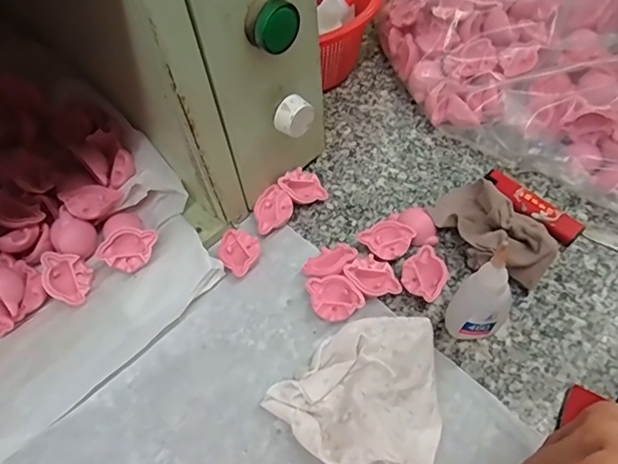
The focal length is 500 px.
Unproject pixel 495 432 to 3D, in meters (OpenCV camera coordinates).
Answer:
(0.104, 0.111, 0.280)

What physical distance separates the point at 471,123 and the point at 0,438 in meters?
0.380

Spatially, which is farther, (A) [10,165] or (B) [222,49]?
(A) [10,165]

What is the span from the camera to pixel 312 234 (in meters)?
0.366

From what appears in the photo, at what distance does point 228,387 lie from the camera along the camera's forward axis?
30.5cm

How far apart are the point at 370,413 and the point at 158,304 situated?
0.497ft

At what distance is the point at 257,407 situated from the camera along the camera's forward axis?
0.296m

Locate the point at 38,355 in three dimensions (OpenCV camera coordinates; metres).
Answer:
(-0.167, 0.076, 0.309)

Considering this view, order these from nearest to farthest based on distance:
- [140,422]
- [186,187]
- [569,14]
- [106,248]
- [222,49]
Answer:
[222,49] → [140,422] → [106,248] → [186,187] → [569,14]

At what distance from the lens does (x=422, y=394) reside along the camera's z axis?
0.283 m

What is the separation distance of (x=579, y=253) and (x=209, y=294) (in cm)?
25.4

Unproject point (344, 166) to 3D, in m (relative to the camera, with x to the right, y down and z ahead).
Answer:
(0.028, -0.053, 0.402)

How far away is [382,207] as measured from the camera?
376 millimetres

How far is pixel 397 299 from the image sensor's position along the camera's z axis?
1.086 ft

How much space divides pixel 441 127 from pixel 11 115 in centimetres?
32.9

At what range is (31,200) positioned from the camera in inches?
13.05

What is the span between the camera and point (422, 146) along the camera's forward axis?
0.408 meters

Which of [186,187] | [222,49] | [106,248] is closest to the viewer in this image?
[222,49]

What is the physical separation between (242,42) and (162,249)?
149 millimetres

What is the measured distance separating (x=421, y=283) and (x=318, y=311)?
0.069 m

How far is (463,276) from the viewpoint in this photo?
1.112 ft

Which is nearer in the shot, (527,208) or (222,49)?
(222,49)
